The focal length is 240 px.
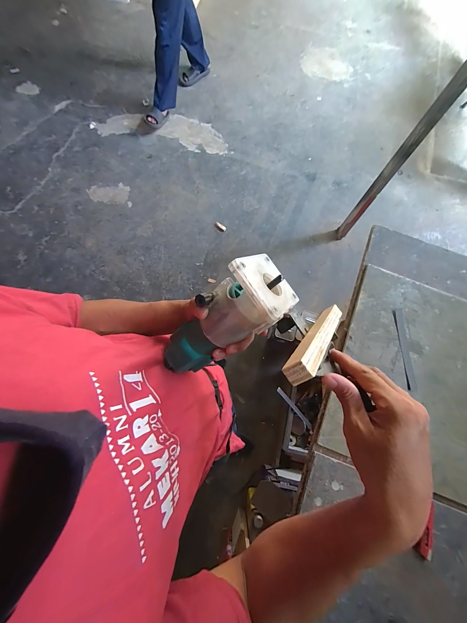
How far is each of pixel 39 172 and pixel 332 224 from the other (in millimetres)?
2145

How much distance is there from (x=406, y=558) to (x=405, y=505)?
603 mm

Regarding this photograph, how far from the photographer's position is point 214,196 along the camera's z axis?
1.723 metres

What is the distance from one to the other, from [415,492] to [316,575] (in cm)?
14.2

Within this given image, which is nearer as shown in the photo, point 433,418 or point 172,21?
point 433,418

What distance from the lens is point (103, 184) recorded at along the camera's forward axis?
1.702m

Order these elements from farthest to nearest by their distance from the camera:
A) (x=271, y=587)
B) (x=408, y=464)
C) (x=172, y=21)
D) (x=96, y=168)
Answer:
(x=96, y=168), (x=172, y=21), (x=271, y=587), (x=408, y=464)

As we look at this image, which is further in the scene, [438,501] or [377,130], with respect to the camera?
[377,130]

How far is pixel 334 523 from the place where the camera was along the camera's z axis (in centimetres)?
24.4

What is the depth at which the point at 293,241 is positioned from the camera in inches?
65.03

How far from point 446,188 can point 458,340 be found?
1.719 meters

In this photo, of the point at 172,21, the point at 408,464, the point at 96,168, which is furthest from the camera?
the point at 96,168

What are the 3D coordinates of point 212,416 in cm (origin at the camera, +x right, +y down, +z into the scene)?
(-3.6, 17.5, 39.9)

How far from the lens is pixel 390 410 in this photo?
8.54 inches

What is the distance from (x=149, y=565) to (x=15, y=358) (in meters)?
0.221

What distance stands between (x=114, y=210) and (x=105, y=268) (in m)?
0.433

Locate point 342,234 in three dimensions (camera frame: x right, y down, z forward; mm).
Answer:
(731, -516, 1600)

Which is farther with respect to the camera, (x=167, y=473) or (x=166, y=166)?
(x=166, y=166)

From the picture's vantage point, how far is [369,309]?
2.198 ft

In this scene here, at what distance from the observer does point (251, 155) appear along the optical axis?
5.914 ft

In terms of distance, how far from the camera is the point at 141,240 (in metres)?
1.601

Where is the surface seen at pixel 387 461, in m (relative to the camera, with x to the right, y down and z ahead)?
(0.133, 0.129, 0.205)

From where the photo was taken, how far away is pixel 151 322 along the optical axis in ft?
1.368
